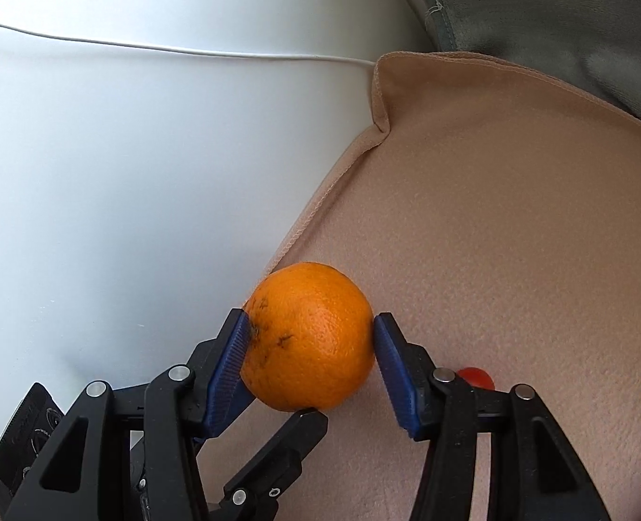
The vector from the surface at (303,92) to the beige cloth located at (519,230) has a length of 16 centimetres.
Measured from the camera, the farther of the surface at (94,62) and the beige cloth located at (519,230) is the beige cloth located at (519,230).
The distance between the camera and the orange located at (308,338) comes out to 11 centimetres.
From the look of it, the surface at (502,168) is 15 centimetres from the camera.
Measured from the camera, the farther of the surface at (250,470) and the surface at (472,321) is the surface at (472,321).
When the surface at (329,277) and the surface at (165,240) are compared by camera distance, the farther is the surface at (165,240).
